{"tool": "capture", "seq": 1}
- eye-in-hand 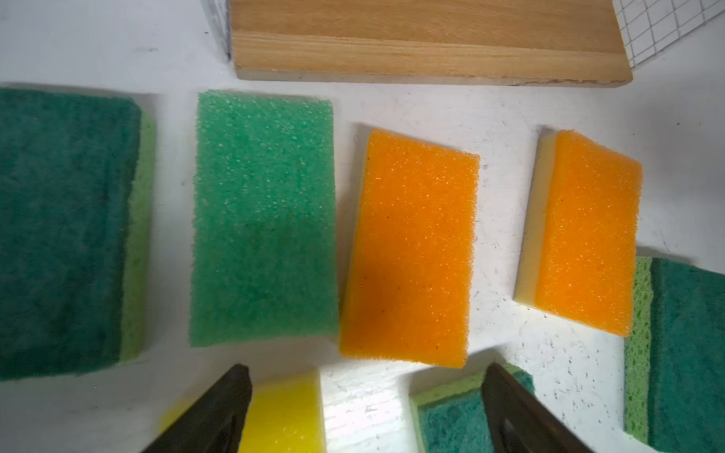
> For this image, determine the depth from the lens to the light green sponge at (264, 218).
13.3 cm
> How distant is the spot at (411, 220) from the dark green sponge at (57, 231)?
16.3 cm
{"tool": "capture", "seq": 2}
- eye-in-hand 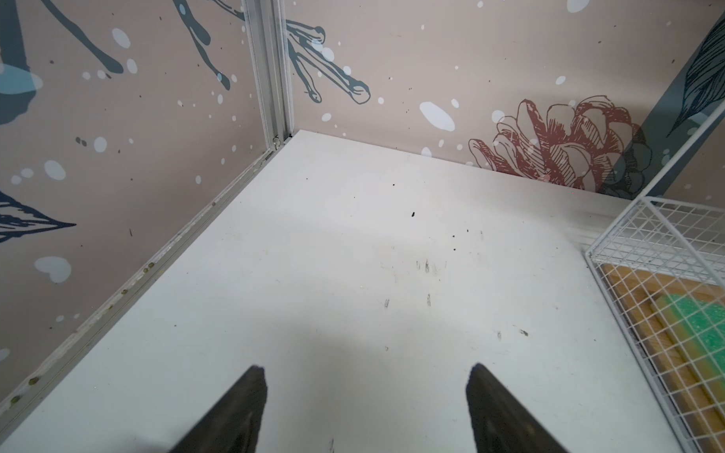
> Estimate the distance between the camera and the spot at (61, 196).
21.8 cm
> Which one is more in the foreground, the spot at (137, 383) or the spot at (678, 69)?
The spot at (137, 383)
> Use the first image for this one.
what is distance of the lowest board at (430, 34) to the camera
17.3 cm
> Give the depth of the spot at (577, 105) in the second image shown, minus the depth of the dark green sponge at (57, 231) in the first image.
26.1 cm
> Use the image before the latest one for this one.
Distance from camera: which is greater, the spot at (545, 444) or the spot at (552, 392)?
The spot at (552, 392)
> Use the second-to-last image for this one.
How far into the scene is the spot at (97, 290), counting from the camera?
11.4 cm
